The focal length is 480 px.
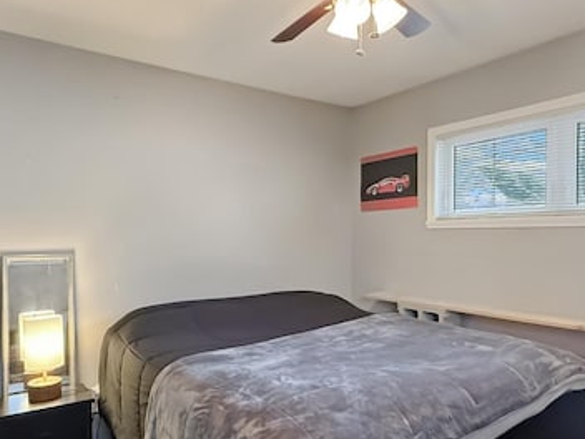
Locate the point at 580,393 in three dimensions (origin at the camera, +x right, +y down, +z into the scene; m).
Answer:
(1.19, 0.72, 1.89)

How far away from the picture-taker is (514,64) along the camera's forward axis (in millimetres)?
3023

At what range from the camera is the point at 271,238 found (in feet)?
12.2

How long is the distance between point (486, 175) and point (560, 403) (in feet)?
5.81

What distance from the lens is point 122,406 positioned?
7.83 ft

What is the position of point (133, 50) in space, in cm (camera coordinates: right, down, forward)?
(-93, -97, 303)

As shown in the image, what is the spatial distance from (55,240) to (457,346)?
2.27 meters

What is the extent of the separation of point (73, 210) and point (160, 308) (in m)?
0.76

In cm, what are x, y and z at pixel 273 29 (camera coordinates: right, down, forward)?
(-10, -99, 273)

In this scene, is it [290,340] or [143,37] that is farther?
[143,37]

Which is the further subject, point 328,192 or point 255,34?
point 328,192

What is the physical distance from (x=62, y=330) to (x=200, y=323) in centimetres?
74

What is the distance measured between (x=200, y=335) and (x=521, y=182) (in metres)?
2.15

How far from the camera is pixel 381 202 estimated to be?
3.91 m

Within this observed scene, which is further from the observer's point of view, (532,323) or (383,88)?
(383,88)

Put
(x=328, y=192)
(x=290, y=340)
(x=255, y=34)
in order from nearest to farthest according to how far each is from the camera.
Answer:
(x=290, y=340), (x=255, y=34), (x=328, y=192)

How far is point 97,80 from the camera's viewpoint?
10.0ft

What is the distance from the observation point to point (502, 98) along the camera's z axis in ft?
10.1

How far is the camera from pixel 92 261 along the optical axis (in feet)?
9.63

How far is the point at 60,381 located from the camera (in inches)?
102

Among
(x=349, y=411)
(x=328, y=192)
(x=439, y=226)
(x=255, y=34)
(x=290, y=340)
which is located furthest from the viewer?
(x=328, y=192)

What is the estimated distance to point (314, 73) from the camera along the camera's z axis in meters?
3.43

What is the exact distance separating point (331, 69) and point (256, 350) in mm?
2007
